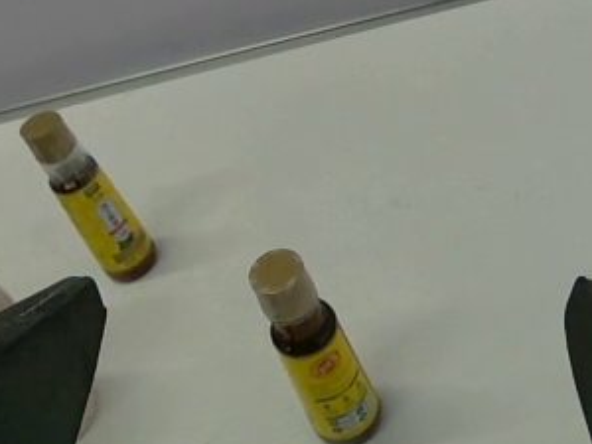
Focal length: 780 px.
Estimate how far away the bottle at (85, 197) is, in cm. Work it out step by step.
Actual span: about 3.6 cm
Edges: (66, 210), (108, 182)
Span in the image = sqrt((108 - 66)^2 + (210 - 182)^2) = 50 px
Distance = focal length * actual span / span in the image = 780 * 3.6 / 50 = 56.2 cm
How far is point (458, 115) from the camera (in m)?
0.64
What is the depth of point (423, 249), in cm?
55.3
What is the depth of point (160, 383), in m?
0.53
